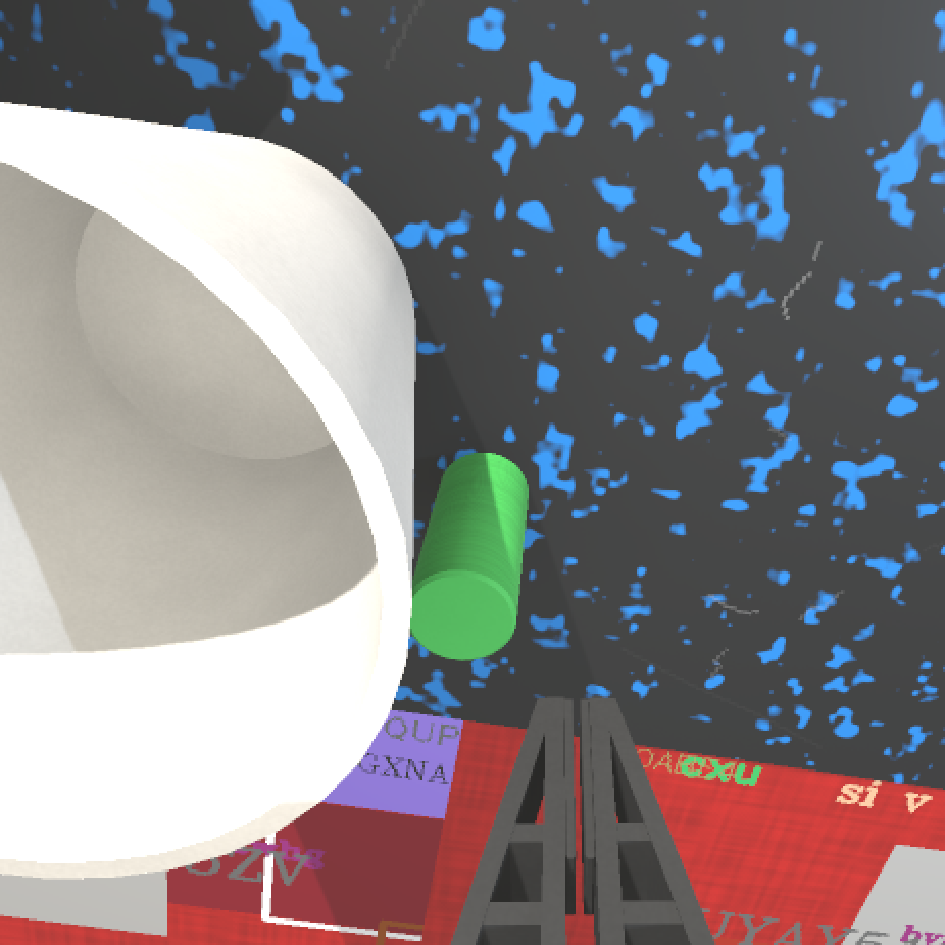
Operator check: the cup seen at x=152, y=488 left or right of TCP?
left
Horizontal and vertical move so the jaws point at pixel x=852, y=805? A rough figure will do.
right: 0.07 m, down: 0.10 m
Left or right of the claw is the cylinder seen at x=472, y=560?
left
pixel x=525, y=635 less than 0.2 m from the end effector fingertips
yes
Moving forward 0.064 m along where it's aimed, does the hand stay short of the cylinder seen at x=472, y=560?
no
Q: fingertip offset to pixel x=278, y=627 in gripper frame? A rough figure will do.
left: 0.04 m, up: 0.00 m, forward: 0.02 m
